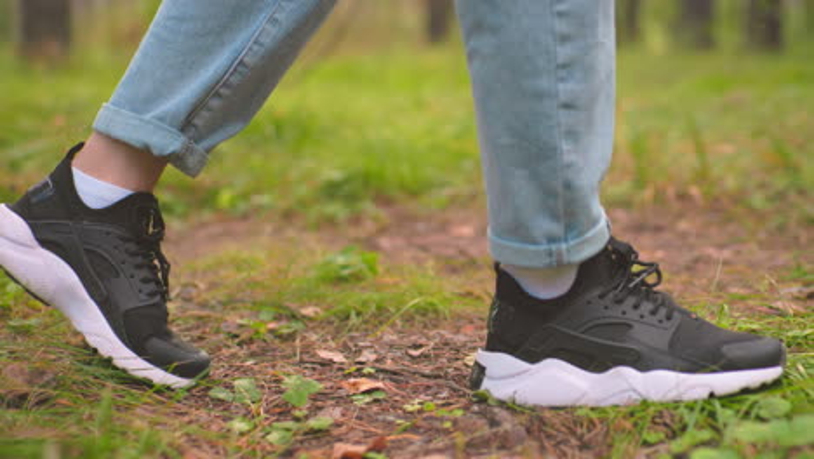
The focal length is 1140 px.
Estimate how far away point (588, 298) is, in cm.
104.3
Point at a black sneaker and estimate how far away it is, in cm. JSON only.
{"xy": [613, 341], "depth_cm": 103.8}
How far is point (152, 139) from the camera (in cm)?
100.8
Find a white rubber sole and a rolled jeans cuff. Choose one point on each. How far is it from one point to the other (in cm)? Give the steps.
White rubber sole: pixel (606, 383), depth ~ 102.8 cm
Rolled jeans cuff: pixel (552, 249), depth ~ 98.2 cm
Offset in the image plane ~ 13.3 cm
Depth offset = 102.8 - 98.2 = 4.6 cm
Total distance = sqrt(offset in the image plane**2 + depth offset**2) = sqrt(13.3**2 + 4.6**2) = 14.1 cm
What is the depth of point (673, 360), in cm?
102.2
